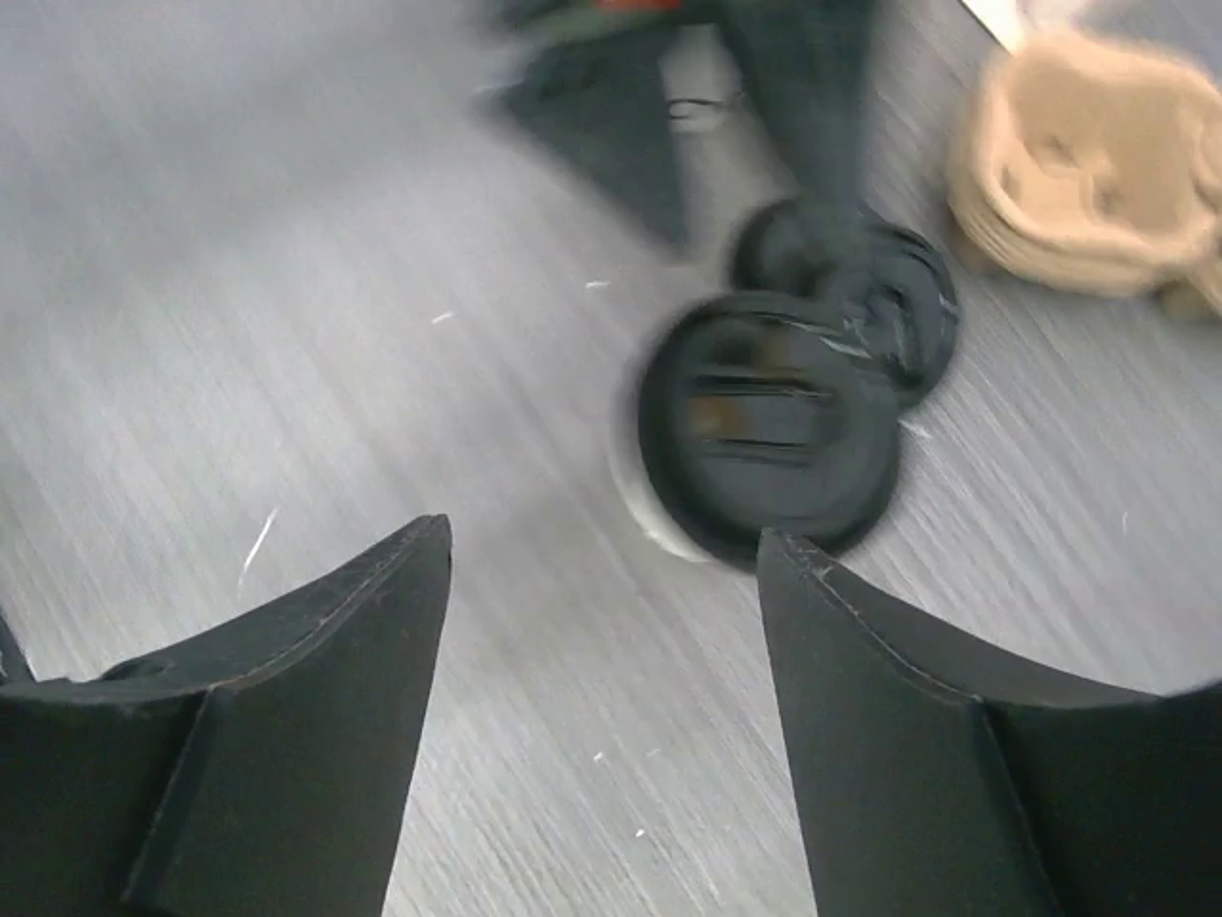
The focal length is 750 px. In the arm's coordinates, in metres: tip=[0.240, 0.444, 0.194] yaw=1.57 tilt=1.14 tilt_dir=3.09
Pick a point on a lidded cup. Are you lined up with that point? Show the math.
Lidded cup: pixel (764, 426)
Going straight down, the gripper lands at: (553, 607)
Offset right in the image ≈ 0.053 m
Offset up in the image ≈ 0.043 m
Image right, in the arm's axes = (cos(yaw), sin(yaw)) = (cos(1.57), sin(1.57)) = (0.001, 1.000)
Image up, in the arm's axes = (-sin(yaw), cos(yaw)) = (-1.000, 0.001)
Move = offset right × image right + offset up × image up = 0.053 × (0.001, 1.000) + 0.043 × (-1.000, 0.001) = (-0.043, 0.053) m
Target = tip + move = (0.240, 0.444) + (-0.043, 0.053) = (0.197, 0.497) m
Length of the move = √((-0.043)² + 0.053²) = 0.068 m
Lined up (within 0.02 m)? 0.068 ≥ 0.02, so no
